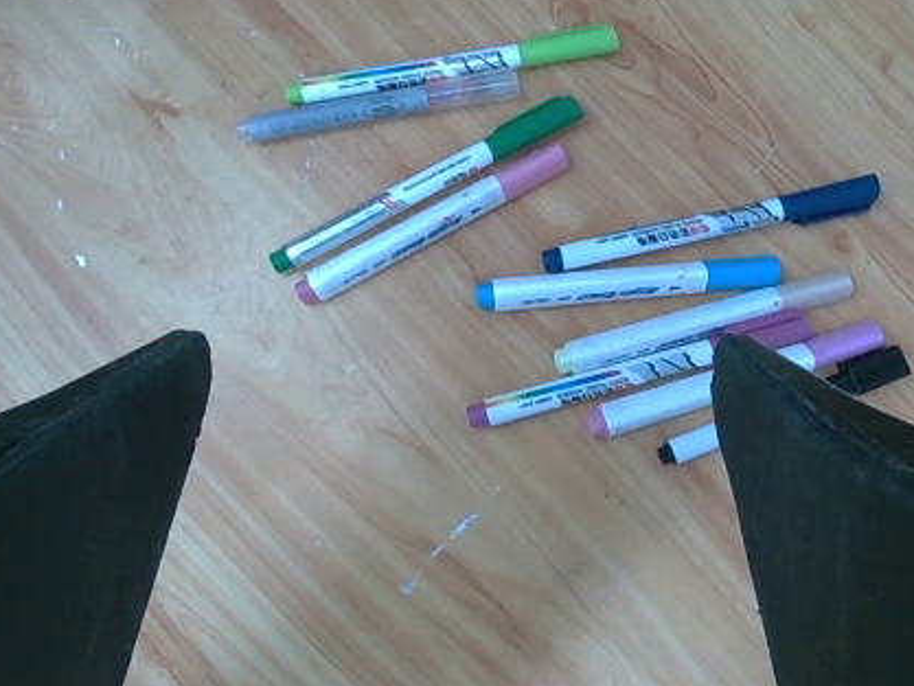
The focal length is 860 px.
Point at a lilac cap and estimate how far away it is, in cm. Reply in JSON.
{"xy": [535, 167], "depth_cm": 34.9}
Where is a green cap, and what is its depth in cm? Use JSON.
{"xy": [575, 42], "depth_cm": 35.9}
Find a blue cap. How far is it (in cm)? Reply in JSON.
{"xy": [853, 196], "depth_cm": 34.7}
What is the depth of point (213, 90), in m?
0.366
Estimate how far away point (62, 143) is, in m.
0.362
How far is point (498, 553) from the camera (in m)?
0.333
